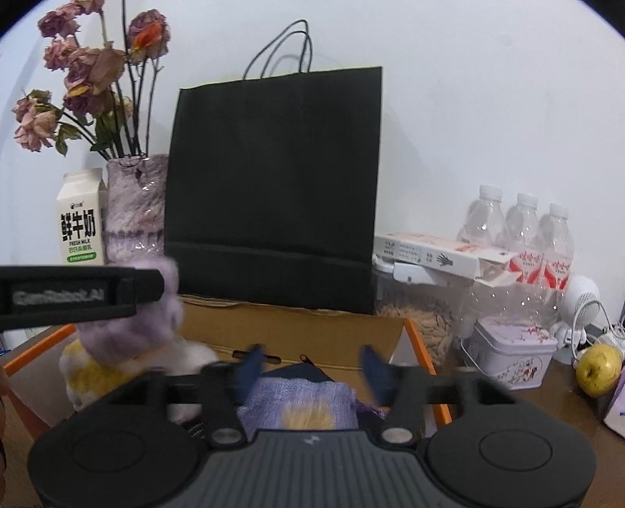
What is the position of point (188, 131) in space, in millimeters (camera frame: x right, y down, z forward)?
(-147, -177, 286)

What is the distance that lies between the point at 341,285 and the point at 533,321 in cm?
28.8

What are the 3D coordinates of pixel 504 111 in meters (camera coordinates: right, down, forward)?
(0.272, -0.244, 0.296)

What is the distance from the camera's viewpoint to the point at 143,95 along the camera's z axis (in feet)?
1.172

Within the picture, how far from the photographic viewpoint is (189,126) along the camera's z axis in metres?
0.284

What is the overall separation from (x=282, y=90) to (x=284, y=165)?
0.085 metres

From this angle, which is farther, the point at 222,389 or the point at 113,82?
the point at 113,82

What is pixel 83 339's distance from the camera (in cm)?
13.1

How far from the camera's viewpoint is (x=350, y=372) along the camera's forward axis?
12.12 inches

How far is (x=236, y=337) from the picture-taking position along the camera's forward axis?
0.322 m

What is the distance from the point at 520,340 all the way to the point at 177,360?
33.5 centimetres

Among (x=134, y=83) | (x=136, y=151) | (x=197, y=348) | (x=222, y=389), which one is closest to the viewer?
(x=222, y=389)

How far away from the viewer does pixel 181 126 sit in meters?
0.286

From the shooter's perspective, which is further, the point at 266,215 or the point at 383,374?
the point at 266,215

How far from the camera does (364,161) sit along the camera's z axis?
0.251 m

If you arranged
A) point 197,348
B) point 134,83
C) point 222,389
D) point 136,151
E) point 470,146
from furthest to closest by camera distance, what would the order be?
point 470,146 → point 136,151 → point 134,83 → point 197,348 → point 222,389

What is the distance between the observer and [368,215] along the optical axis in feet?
0.870

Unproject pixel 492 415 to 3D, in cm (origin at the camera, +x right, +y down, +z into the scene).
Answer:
(4.4, 3.3, 5.6)

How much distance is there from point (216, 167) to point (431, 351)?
320 millimetres

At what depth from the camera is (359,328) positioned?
296 millimetres

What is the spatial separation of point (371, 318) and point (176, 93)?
466mm

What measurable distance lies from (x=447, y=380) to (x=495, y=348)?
24.0 cm
